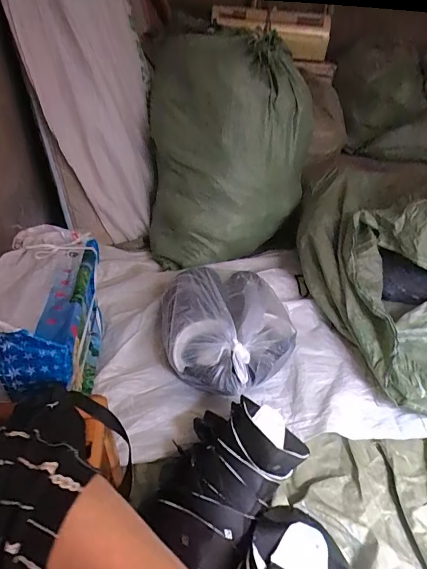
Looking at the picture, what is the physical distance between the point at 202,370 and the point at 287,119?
2.972 feet

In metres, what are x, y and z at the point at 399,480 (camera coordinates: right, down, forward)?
(0.403, 0.424, 0.851)

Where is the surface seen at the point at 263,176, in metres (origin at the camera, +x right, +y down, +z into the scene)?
(0.171, -0.367, 1.342)

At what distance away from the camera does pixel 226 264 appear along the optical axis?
142.1cm

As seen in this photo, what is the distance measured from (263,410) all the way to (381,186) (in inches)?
44.58

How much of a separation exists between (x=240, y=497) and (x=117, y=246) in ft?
3.501

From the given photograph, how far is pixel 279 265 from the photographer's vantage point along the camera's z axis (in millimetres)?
1492

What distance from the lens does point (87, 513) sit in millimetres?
245

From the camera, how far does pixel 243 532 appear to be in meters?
0.652

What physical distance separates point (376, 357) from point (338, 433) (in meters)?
0.260

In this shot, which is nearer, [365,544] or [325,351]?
[365,544]

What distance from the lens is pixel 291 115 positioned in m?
1.337

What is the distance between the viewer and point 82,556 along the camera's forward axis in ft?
0.772

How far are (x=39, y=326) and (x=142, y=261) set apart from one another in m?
0.739

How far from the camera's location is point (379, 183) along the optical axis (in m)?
1.593

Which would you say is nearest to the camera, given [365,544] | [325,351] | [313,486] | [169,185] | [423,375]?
[365,544]

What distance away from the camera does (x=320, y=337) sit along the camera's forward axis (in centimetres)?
124.5

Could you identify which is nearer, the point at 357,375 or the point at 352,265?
the point at 357,375

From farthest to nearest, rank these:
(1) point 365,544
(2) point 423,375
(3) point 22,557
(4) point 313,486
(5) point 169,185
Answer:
1. (5) point 169,185
2. (2) point 423,375
3. (4) point 313,486
4. (1) point 365,544
5. (3) point 22,557

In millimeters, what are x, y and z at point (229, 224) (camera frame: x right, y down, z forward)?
(56, -205, 1347)

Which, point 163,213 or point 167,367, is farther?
point 163,213

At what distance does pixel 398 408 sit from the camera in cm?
102.0

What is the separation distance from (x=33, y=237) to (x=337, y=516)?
90.8 centimetres
